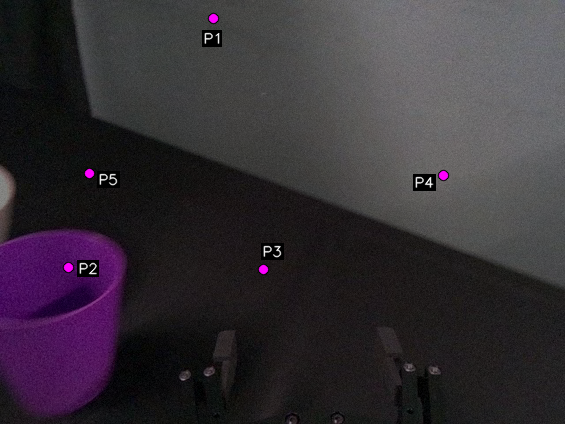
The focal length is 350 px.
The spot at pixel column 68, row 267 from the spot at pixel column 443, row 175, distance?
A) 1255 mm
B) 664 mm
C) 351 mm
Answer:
B
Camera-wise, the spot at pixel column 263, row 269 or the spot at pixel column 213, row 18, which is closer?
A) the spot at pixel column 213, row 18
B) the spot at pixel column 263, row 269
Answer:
B
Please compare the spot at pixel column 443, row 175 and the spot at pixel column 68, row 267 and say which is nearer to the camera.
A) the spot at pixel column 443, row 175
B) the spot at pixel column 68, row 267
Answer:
B
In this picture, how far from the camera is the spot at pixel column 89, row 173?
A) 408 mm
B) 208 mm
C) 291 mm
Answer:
A
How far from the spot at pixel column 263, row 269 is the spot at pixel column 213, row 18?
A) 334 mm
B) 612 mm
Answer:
B
